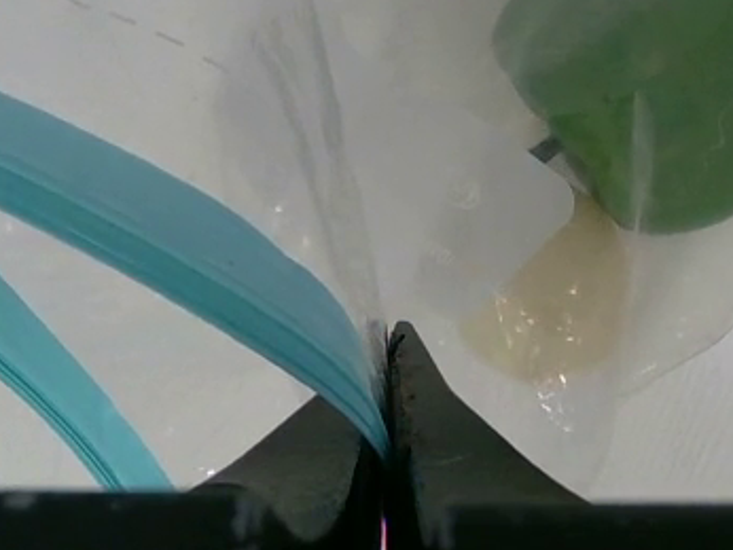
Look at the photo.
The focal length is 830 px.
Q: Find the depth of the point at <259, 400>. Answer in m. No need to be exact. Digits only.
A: 0.37
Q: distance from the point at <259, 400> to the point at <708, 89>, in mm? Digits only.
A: 228
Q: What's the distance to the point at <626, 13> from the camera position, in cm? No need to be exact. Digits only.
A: 25
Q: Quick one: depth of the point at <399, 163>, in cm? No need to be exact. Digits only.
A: 29
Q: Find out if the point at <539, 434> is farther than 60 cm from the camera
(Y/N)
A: N.
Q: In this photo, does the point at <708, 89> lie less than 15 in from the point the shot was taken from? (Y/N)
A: Y.
